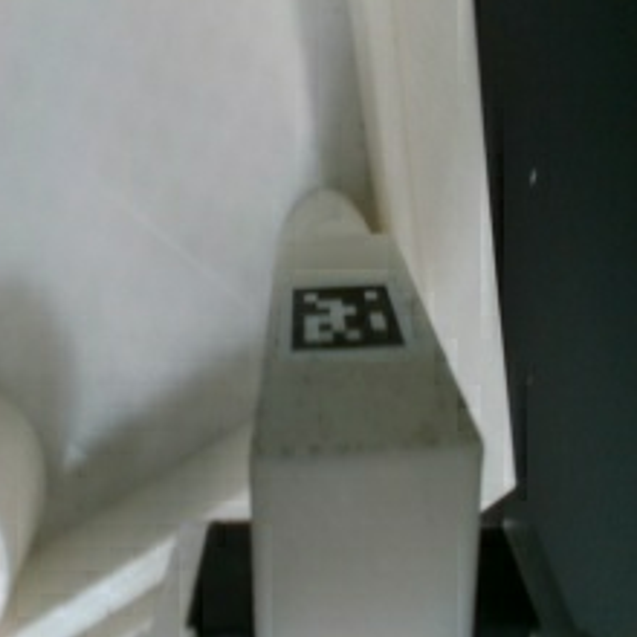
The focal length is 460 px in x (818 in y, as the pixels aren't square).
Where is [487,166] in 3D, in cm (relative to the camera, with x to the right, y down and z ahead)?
(5.7, -2.9, 15.4)

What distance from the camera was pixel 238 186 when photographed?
0.472 ft

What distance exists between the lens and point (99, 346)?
148 mm

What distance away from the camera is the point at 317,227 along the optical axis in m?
0.114

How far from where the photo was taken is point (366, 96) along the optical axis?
139mm

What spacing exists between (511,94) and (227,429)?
11.4cm

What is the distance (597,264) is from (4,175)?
0.197m

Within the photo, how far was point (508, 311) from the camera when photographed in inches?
6.48

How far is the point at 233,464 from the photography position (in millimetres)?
147

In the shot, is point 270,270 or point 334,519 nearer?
point 334,519

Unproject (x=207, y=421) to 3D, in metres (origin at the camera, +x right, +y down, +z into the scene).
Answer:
(-0.038, 0.020, 0.157)

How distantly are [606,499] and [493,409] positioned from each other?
0.085m

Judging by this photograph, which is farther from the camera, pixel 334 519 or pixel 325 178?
pixel 325 178

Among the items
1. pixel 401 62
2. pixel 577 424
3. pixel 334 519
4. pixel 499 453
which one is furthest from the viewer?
pixel 577 424

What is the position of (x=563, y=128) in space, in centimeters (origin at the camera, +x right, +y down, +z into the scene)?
(8.3, -3.6, 15.5)

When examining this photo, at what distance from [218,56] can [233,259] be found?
3.5 centimetres

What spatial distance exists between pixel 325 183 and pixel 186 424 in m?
0.065

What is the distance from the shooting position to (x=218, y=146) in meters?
0.141

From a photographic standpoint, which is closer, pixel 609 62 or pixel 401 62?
pixel 401 62

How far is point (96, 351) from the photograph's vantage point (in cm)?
14.8

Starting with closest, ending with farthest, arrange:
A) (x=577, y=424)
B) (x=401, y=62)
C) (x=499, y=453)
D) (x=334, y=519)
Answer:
(x=334, y=519)
(x=401, y=62)
(x=499, y=453)
(x=577, y=424)

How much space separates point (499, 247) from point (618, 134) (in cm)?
4.6

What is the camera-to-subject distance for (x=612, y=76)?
0.503 feet
